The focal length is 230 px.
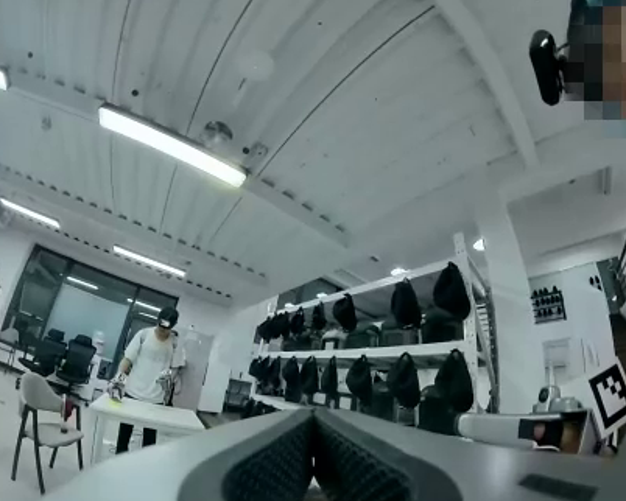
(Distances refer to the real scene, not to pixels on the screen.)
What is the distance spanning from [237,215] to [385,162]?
1.725m

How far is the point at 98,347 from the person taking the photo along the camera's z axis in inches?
123.69

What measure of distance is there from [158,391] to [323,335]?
64.99 inches

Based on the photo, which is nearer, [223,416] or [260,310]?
[223,416]

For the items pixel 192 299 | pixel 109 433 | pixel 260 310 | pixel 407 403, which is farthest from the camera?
pixel 260 310

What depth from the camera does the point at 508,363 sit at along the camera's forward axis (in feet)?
3.319

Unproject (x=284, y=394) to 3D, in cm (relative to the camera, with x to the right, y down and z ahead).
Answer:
(-26.6, 131.9, 189.4)

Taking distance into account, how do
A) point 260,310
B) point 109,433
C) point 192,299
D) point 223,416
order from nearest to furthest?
point 109,433 → point 223,416 → point 192,299 → point 260,310

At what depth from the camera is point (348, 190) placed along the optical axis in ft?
7.379

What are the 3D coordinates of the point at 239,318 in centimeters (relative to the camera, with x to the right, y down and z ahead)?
(-177.1, 158.1, 528.1)

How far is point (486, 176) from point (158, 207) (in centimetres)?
350.6

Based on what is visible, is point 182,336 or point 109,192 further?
point 182,336

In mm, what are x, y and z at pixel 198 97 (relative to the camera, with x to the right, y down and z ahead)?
(-831, -1180, 1566)

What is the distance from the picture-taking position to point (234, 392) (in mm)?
4382

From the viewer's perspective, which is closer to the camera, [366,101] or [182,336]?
[366,101]

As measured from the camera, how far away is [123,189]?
7.977 feet

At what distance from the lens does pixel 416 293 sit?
1.377m

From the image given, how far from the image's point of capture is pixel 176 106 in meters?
1.621

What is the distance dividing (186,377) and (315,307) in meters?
3.816

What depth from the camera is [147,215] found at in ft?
9.410

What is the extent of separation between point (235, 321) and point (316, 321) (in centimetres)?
416.1

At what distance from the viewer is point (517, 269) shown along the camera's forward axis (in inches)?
47.30

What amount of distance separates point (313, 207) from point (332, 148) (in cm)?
74.1
